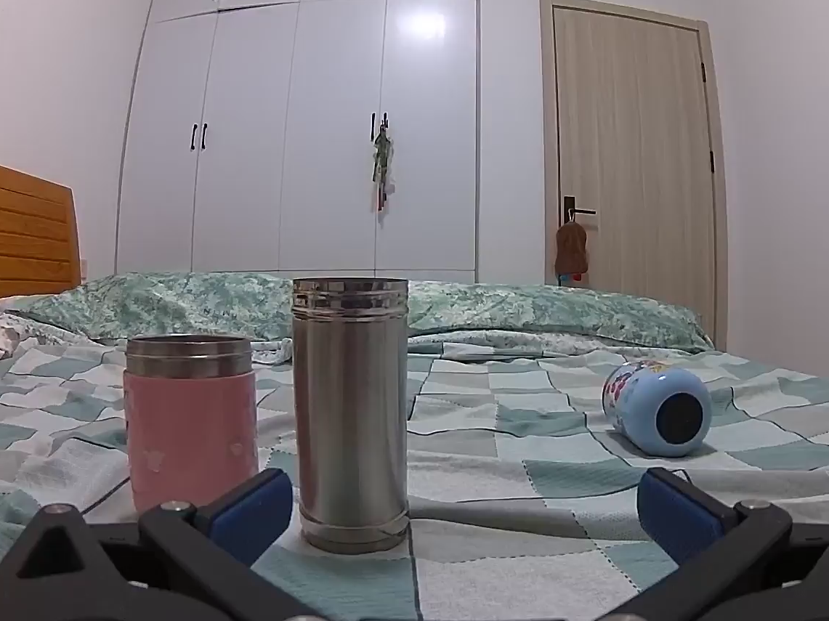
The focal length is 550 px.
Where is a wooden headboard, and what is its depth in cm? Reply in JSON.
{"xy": [10, 239], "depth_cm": 129.7}
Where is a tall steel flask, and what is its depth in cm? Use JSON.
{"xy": [349, 327], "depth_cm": 26.2}
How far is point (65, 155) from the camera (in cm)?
165.7
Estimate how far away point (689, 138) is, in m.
2.333
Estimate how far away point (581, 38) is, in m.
2.253
